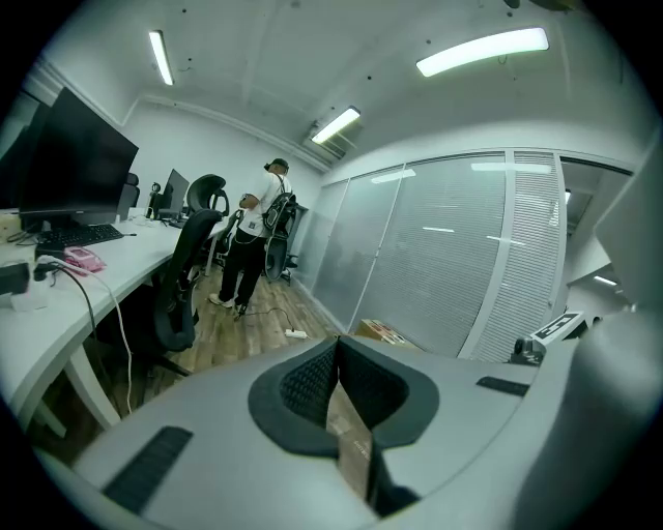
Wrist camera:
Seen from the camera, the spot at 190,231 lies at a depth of 0.38 m.
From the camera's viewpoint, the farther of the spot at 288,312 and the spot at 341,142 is the spot at 341,142.
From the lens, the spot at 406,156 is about 1.74 m away.
